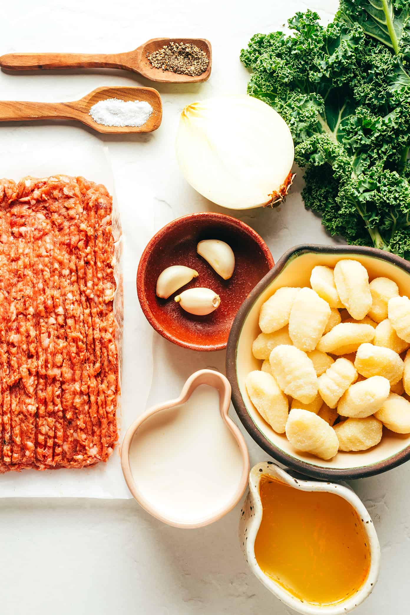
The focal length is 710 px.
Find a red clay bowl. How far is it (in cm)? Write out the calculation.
Pixel: (186, 254)
Endpoints: (166, 338), (235, 218)
Size in the image = sqrt((235 - 166)^2 + (338 - 218)^2) = 138 px
Real size ≈ 9.3 cm
Distance from the camera = focal length * real size / size in the image = 710 * 9.3 / 138 = 47.8 cm
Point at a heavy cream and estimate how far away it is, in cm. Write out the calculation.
Pixel: (187, 459)
Endpoints: (180, 521), (198, 387)
Size in the image = sqrt((198 - 180)^2 + (521 - 387)^2) = 135 px
Real size ≈ 8.6 cm
Distance from the camera = focal length * real size / size in the image = 710 * 8.6 / 135 = 45.2 cm
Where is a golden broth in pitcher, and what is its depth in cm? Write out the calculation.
Pixel: (311, 543)
Endpoints: (260, 481), (353, 593)
Size in the image = sqrt((353 - 260)^2 + (593 - 481)^2) = 146 px
Real size ≈ 8.8 cm
Distance from the camera = focal length * real size / size in the image = 710 * 8.8 / 146 = 42.8 cm
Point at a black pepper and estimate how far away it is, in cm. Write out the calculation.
Pixel: (180, 59)
Endpoints: (147, 55), (208, 62)
Size in the image = sqrt((208 - 147)^2 + (62 - 55)^2) = 61 px
Real size ≈ 4.3 cm
Distance from the camera = focal length * real size / size in the image = 710 * 4.3 / 61 = 50.0 cm
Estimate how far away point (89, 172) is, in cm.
48.5
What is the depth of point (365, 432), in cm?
39.8
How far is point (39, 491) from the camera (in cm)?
46.9
